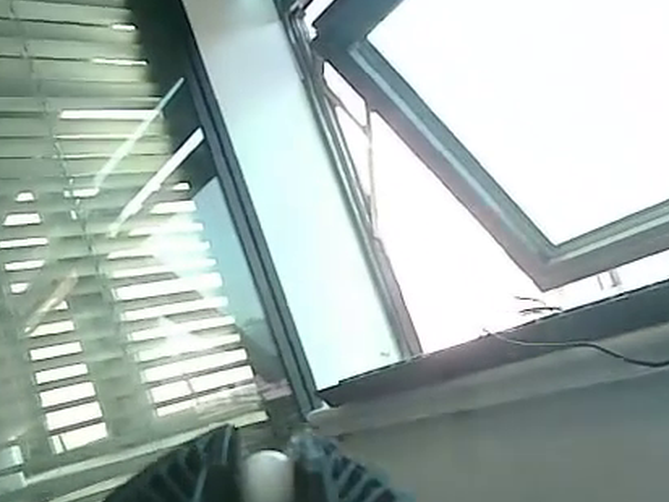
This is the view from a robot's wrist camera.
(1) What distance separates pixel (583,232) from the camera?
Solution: 92 centimetres or so.
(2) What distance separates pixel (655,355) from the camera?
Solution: 46 centimetres or so.
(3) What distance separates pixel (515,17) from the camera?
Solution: 89 centimetres or so.
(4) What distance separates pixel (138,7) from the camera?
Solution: 92 centimetres or so.
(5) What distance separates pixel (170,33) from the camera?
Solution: 93 centimetres or so.
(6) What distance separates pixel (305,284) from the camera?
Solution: 89 centimetres or so.
